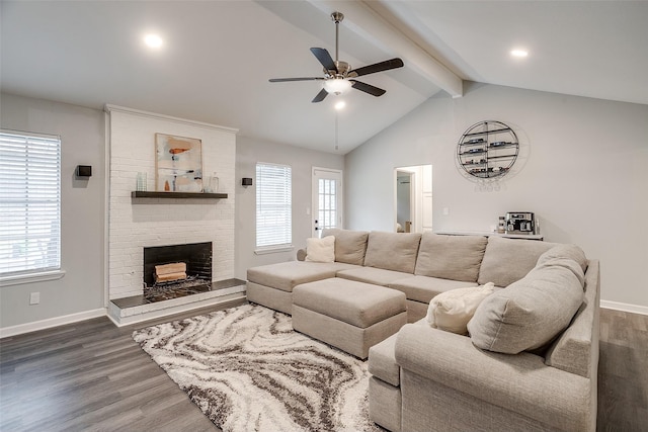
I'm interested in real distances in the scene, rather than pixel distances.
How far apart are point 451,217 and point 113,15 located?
17.0 feet

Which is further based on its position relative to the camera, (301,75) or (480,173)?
(480,173)

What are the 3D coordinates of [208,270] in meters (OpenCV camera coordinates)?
(-1.70, 0.80, 4.82)

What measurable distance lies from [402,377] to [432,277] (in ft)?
6.98

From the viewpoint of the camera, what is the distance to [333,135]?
616 cm

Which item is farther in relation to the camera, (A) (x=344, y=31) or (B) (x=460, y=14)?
(A) (x=344, y=31)

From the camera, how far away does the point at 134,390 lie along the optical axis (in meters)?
2.33

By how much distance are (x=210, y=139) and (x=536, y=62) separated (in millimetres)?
4200

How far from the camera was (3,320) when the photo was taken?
131 inches

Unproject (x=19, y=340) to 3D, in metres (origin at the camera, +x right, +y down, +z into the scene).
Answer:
(-2.98, 1.22, 3.23)

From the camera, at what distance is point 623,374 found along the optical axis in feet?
8.27

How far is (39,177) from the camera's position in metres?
3.56

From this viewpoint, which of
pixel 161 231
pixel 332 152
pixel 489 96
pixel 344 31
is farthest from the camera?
pixel 332 152

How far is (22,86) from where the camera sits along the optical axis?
3303 mm

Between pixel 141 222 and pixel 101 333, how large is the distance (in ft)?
4.58

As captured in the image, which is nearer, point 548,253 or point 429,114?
point 548,253

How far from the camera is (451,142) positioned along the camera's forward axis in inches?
221

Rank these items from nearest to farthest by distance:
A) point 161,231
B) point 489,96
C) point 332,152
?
point 161,231 < point 489,96 < point 332,152

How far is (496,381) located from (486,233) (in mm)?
4305

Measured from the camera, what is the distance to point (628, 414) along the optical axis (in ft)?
6.70

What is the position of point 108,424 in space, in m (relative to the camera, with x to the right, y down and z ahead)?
(-1.28, 1.24, 1.96)

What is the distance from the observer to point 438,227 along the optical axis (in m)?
5.76

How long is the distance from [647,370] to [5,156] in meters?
6.11
